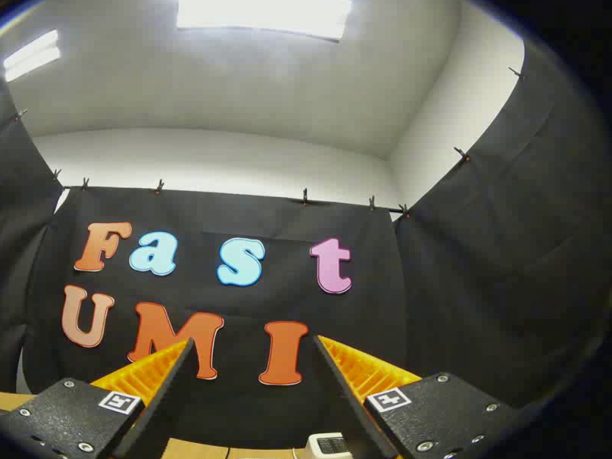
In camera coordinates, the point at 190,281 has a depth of 0.751 m.
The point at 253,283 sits 0.803 m from the camera.
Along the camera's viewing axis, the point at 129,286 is 0.679 m out.
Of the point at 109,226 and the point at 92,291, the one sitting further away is the point at 109,226.
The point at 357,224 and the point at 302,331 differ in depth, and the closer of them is the point at 302,331.
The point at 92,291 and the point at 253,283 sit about 0.605 m from each other.
